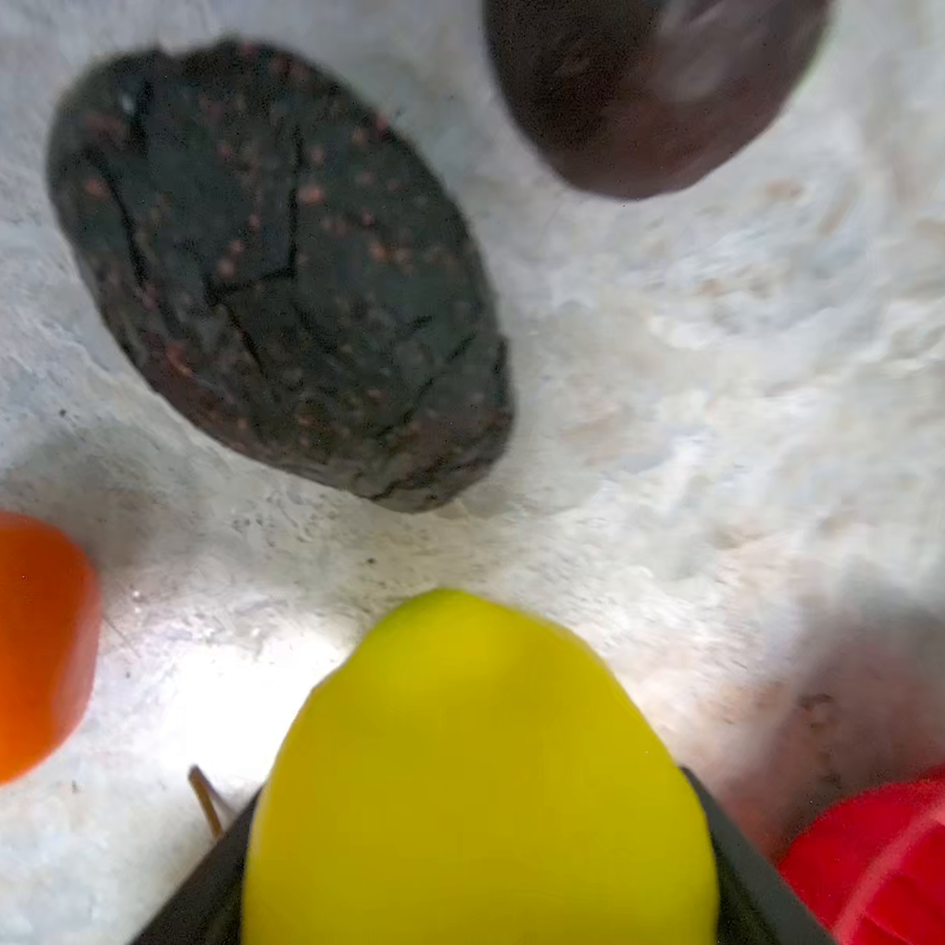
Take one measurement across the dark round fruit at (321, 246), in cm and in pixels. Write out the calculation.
Actual size ~ 4.7 cm
Opposite edges: (145, 375), (429, 169)
Size in pixels = sqrt((429 - 145)**2 + (375 - 169)**2) = 351 px
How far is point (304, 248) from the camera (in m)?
0.065
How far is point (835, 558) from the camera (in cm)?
18.2
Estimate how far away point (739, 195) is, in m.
0.145
